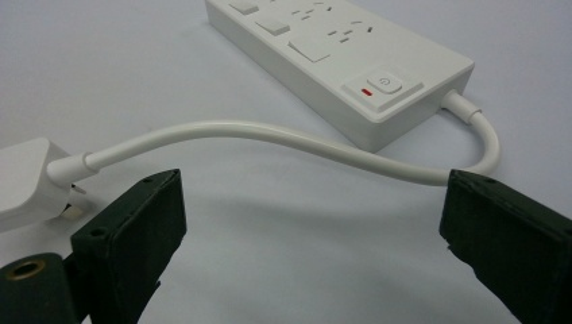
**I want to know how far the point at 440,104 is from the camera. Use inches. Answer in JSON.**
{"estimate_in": 7.1}

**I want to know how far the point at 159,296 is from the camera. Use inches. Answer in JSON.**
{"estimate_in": 4.8}

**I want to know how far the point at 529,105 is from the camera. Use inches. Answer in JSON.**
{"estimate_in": 7.2}

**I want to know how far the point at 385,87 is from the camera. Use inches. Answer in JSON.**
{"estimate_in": 6.3}

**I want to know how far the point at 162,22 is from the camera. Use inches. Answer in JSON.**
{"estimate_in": 11.3}

